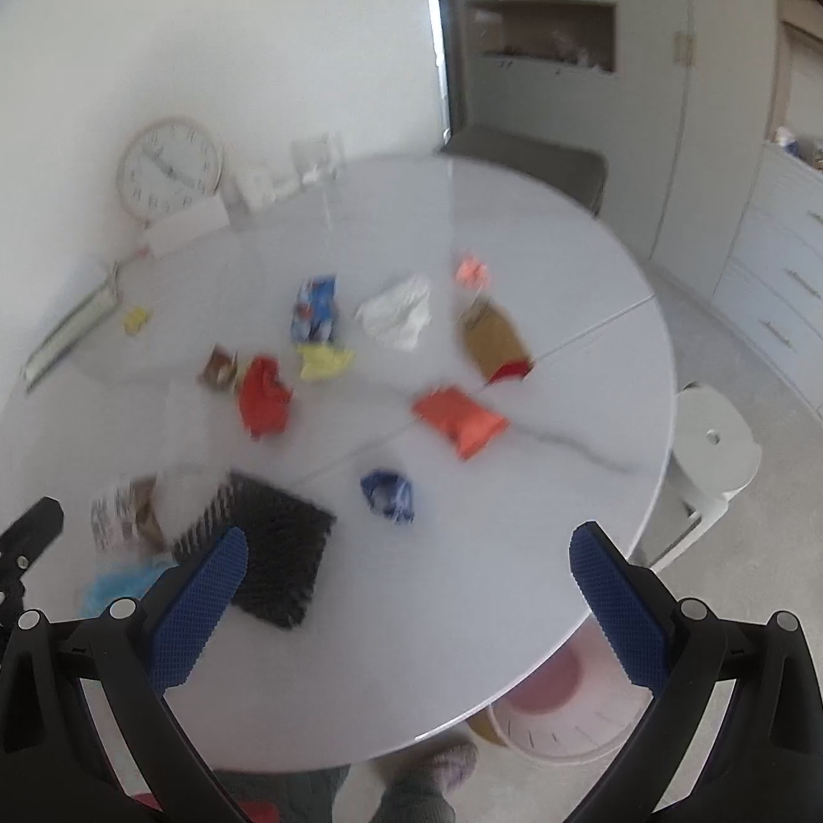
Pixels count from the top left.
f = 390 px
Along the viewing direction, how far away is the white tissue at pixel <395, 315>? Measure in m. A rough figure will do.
0.45
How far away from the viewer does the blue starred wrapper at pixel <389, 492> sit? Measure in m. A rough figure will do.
0.30
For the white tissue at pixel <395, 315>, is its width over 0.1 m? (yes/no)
No
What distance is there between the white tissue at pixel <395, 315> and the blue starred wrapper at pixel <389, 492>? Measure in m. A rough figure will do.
0.23
